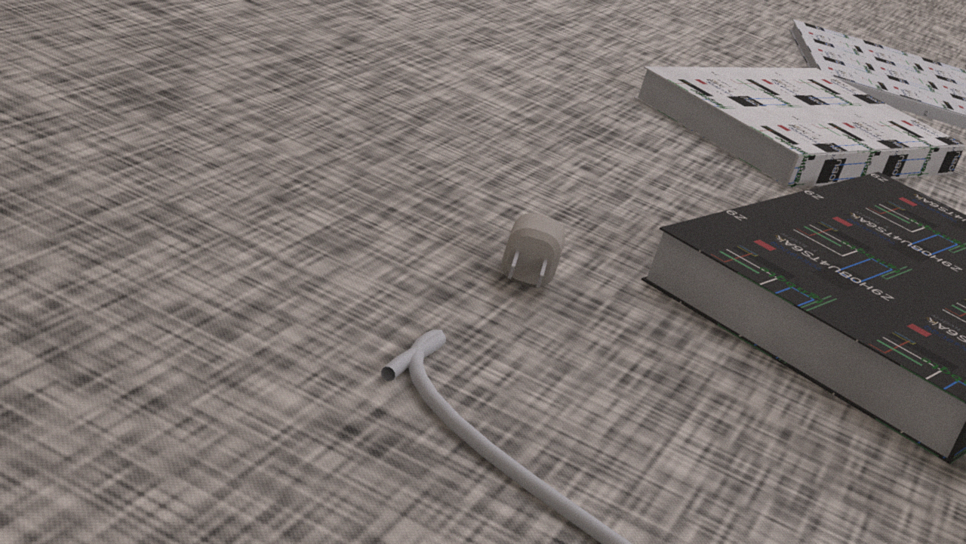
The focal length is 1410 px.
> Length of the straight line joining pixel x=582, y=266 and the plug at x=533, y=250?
about 2.1 inches
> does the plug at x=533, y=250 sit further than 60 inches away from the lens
no
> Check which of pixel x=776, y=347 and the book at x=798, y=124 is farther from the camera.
the book at x=798, y=124
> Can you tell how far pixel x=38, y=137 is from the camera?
about 24.5 inches
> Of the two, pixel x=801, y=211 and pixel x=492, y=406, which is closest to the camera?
pixel x=492, y=406
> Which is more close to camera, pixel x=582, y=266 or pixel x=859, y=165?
pixel x=582, y=266
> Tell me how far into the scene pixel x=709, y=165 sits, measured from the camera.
about 33.3 inches
